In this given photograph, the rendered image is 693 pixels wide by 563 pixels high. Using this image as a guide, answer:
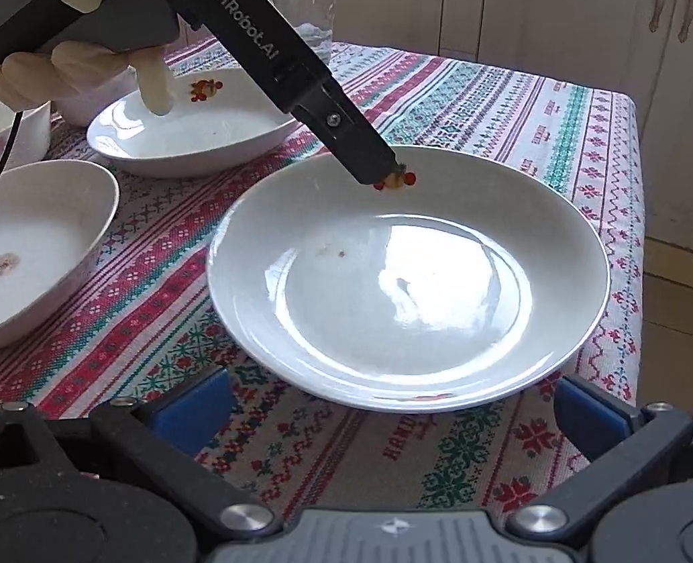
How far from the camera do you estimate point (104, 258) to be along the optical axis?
272 millimetres

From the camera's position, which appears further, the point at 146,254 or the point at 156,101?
the point at 146,254

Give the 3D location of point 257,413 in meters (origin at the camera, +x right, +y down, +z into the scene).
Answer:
(-0.036, 0.052, 0.193)

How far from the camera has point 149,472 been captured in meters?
0.070

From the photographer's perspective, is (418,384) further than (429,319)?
No

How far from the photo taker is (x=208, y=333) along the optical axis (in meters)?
0.227

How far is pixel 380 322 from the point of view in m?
0.220

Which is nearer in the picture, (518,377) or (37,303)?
(518,377)

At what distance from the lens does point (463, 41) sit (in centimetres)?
94.7

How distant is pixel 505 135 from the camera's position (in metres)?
0.373

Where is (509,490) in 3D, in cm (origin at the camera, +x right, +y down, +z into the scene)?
(5.7, 7.6, 16.1)

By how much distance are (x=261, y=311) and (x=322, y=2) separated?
387mm

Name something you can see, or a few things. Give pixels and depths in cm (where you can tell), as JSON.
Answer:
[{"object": "fruit motif", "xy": [206, 90], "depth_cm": 42.2}, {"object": "wide white plate", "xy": [412, 280], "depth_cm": 24.0}, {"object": "patterned tablecloth", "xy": [479, 113], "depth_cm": 40.7}, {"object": "drinking glass", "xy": [301, 5]}]

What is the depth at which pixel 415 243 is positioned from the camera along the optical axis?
0.263 metres

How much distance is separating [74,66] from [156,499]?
17.8 centimetres

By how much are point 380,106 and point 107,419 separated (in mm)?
389

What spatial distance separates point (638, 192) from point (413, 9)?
0.824 m

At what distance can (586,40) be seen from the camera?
0.820 metres
